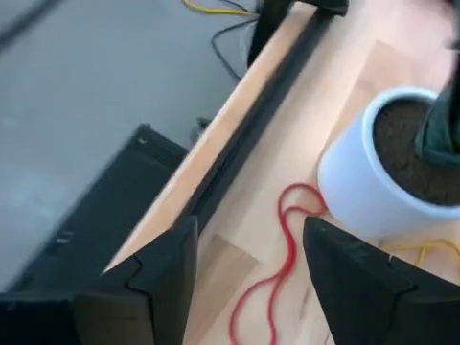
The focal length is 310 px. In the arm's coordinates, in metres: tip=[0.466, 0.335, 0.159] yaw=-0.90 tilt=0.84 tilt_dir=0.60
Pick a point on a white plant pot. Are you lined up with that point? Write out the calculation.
White plant pot: at (378, 211)
Where the gripper would land if lowered straight down: (223, 285)
Error right in the picture ≈ 0.104 m
Error up in the picture ≈ 0.044 m
Picture right, in the arm's axes = (cos(yaw), sin(yaw)) = (cos(-0.90), sin(-0.90)) = (0.622, -0.783)
Picture up, in the arm's axes = (-sin(yaw), cos(yaw)) = (0.783, 0.622)
Move = error right × picture right + error up × picture up = 0.104 × (0.622, -0.783) + 0.044 × (0.783, 0.622) = (0.099, -0.054) m
Target = tip + move = (0.466, 0.335) + (0.099, -0.054) = (0.565, 0.281) m
Distance to move = √(0.099² + (-0.054)²) = 0.113 m
Lined up (within 0.02 m)? 0.113 ≥ 0.02, so no
